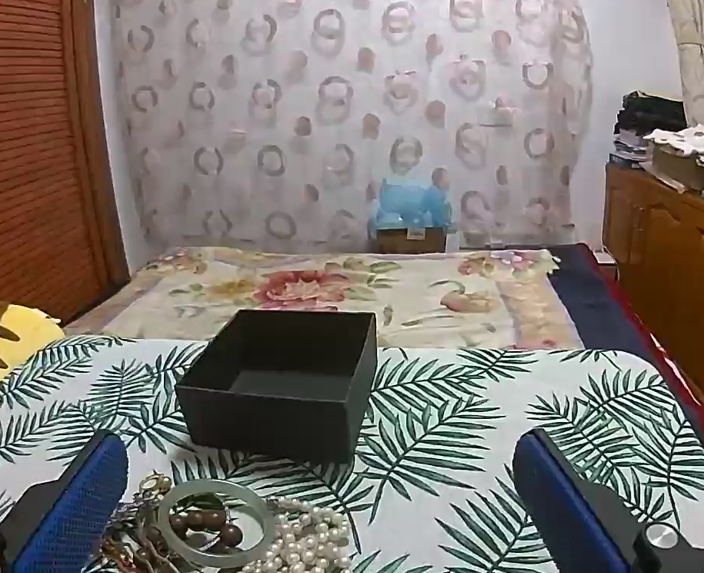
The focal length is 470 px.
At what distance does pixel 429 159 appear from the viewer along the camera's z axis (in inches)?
84.47

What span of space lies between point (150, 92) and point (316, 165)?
0.936 metres

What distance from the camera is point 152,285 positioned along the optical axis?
1347mm

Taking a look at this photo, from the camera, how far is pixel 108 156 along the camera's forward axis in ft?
6.914

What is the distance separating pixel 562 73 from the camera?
1888 mm

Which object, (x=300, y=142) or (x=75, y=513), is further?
(x=300, y=142)

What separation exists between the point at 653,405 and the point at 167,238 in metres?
2.406

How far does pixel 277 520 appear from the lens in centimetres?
25.8

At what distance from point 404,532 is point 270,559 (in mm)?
82

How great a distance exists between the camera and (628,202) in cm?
184.5

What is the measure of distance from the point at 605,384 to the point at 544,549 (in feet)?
0.626

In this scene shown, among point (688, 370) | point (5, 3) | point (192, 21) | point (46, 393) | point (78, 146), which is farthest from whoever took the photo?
point (192, 21)

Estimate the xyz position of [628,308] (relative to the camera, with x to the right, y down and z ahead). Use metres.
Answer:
(0.735, 0.052, 1.106)

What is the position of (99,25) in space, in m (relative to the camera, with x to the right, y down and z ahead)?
(-1.272, -1.370, 1.922)

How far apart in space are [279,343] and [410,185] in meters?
1.873

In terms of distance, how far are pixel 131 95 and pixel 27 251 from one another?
1401mm

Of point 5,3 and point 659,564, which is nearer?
point 659,564

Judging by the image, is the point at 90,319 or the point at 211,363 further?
the point at 90,319

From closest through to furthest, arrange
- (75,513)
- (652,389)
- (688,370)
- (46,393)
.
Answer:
(75,513), (652,389), (46,393), (688,370)

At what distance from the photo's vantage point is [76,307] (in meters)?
1.255

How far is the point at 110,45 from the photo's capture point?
1991 millimetres

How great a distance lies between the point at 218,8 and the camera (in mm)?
1926

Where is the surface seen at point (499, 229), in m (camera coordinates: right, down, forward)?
(0.709, -0.276, 2.189)
